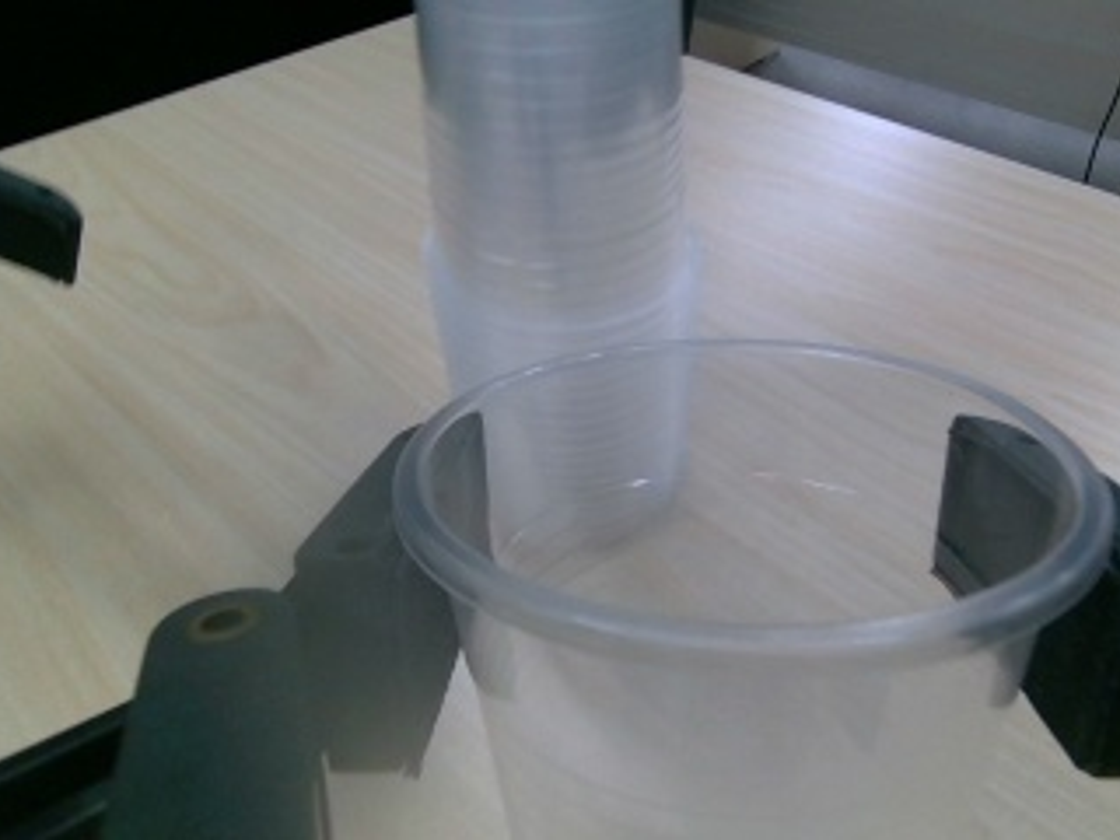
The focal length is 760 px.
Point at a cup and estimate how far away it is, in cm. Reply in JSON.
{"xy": [747, 684], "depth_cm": 6.1}
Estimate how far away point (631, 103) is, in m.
0.153
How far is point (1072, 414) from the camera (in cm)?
28.5
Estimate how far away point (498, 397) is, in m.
0.111
